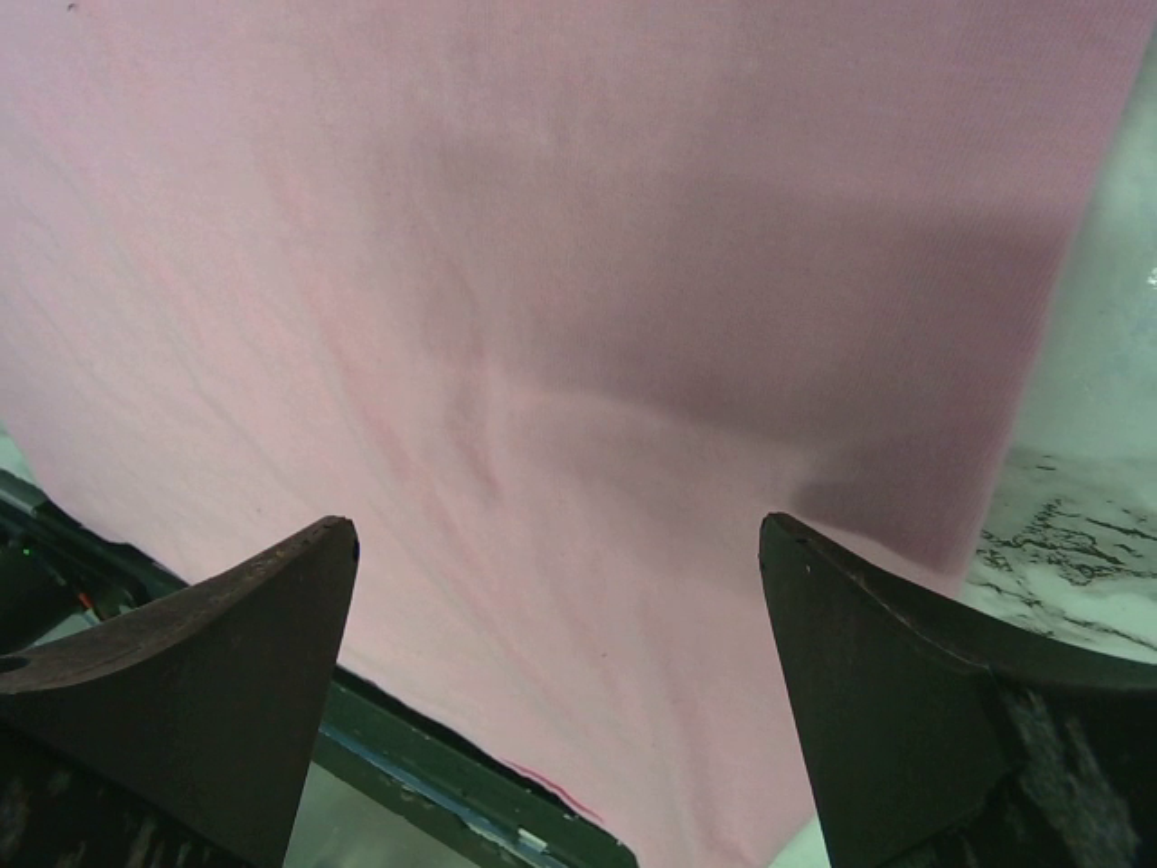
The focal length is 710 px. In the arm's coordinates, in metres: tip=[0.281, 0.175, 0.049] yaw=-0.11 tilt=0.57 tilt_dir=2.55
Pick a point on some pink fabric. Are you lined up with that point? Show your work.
Pink fabric: at (548, 290)
Where the gripper would land: (625, 449)
Gap right in the picture ≈ -0.019 m
Gap up in the picture ≈ 0.038 m
Picture right, in the arm's axes = (cos(yaw), sin(yaw)) = (cos(-0.11), sin(-0.11)) = (0.994, -0.110)
Picture up, in the arm's axes = (-sin(yaw), cos(yaw)) = (0.110, 0.994)
Move = gap right × picture right + gap up × picture up = -0.019 × (0.994, -0.110) + 0.038 × (0.110, 0.994) = (-0.015, 0.040) m
Target = tip + move = (0.281, 0.175) + (-0.015, 0.040) = (0.266, 0.215) m
Length of the move = √((-0.015)² + 0.040²) = 0.043 m
Lined up (within 0.02 m)? 0.043 ≥ 0.02, so no
